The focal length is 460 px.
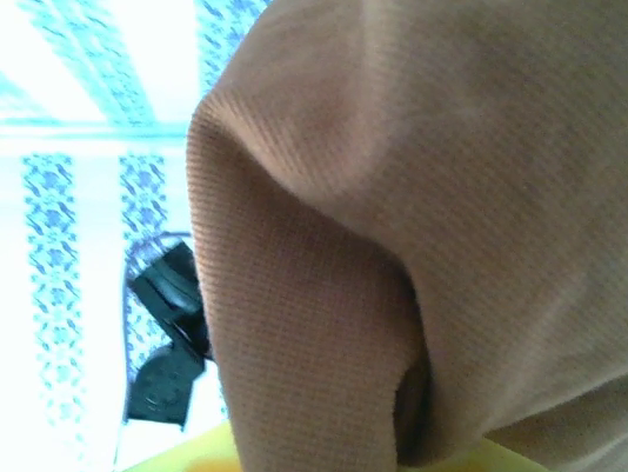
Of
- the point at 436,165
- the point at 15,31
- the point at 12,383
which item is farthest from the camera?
the point at 12,383

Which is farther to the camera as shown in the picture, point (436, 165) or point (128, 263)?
point (128, 263)

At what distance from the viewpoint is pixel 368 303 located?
6.2 centimetres

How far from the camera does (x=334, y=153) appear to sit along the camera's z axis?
0.059 m

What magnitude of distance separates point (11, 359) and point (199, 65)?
528 millimetres

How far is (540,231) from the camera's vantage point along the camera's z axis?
0.201ft

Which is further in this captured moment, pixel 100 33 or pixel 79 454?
pixel 79 454

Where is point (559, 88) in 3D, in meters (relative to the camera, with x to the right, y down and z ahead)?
(0.032, -0.019, 0.060)

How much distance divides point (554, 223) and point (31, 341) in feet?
2.642

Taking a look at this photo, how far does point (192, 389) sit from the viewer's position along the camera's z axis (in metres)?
0.444

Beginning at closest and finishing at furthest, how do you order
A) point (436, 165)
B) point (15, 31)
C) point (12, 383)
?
point (436, 165) → point (15, 31) → point (12, 383)

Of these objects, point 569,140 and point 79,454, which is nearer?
point 569,140

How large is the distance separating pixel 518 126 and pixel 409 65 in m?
0.016

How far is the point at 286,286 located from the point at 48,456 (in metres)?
0.824

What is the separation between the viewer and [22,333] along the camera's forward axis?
70.1 centimetres

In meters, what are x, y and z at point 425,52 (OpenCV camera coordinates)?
(0.014, -0.023, 0.059)

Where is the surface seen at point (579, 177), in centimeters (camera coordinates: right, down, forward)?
(3.6, -0.8, 6.1)

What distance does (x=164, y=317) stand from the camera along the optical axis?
0.459 meters

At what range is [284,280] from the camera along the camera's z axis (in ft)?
0.201

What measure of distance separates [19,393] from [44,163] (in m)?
0.348

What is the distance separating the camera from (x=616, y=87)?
0.061 meters

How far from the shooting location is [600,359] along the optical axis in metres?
0.073

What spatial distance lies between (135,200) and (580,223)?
0.758 meters
